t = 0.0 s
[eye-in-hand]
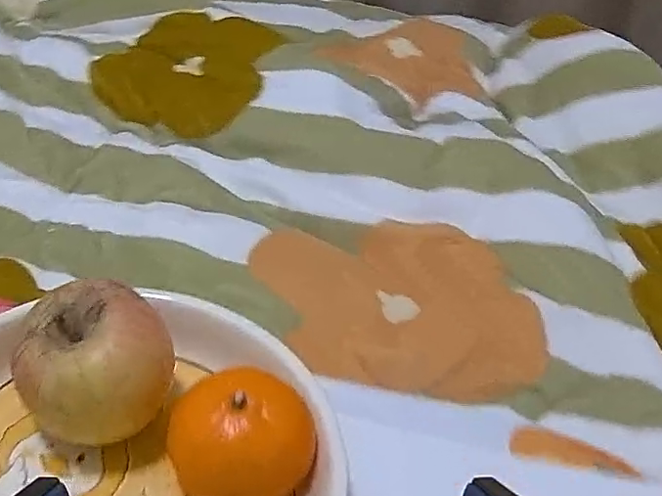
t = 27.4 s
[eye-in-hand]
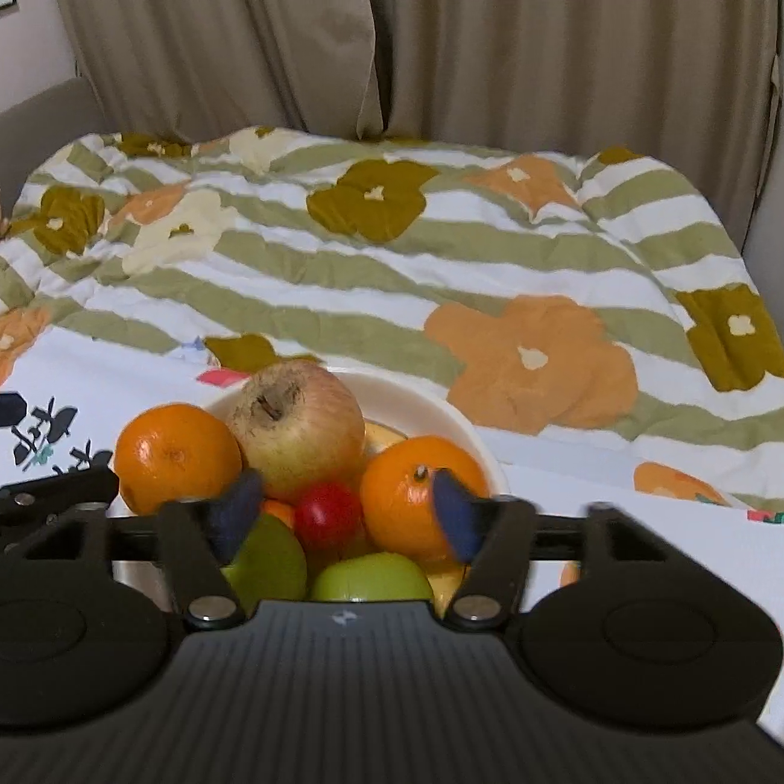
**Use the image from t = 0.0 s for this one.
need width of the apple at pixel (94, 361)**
roughly 2.8 inches

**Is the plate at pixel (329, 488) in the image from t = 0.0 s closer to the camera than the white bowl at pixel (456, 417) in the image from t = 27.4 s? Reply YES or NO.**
NO

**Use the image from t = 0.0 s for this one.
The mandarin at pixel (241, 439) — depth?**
roughly 11.2 inches

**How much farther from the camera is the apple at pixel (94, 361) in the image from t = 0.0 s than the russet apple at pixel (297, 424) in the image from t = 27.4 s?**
3.3 inches

